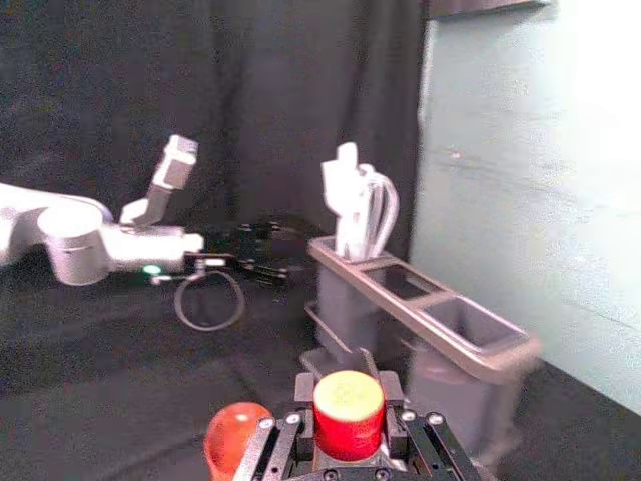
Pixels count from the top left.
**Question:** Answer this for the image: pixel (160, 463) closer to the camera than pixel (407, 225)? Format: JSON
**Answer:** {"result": true}

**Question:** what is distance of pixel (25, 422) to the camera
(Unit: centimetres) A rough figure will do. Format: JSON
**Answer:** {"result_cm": 38}

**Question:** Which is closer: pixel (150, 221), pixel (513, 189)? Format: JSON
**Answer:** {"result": "pixel (150, 221)"}

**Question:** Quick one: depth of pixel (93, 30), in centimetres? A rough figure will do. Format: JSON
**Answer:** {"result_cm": 70}

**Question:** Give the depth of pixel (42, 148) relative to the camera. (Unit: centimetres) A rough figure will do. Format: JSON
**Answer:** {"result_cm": 75}

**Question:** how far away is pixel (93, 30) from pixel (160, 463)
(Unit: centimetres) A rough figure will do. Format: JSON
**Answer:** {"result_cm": 73}

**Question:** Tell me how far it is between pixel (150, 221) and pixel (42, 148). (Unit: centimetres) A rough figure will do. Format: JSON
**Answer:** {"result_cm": 48}

